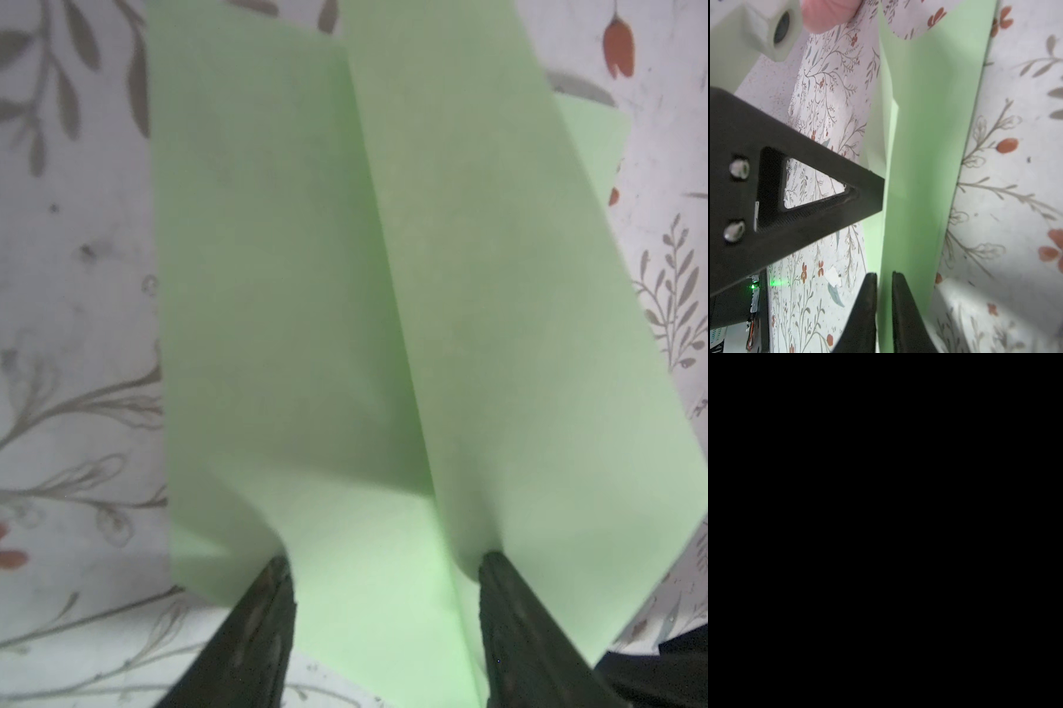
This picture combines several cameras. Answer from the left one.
3D dist the spot at <377, 392> to the spot at <112, 630> (m): 0.07
camera depth of the spot at <304, 206> (m): 0.07
closest to lens, the spot at <377, 392> or the spot at <706, 356>: spot at <377, 392>
the spot at <297, 478> depth (m): 0.09
the spot at <58, 464> camera distance (m): 0.08
which nearer the spot at <683, 398> vs the spot at <112, 630>: spot at <112, 630>
point-to-point distance the spot at <58, 464>–the spot at <706, 356> (m): 0.18
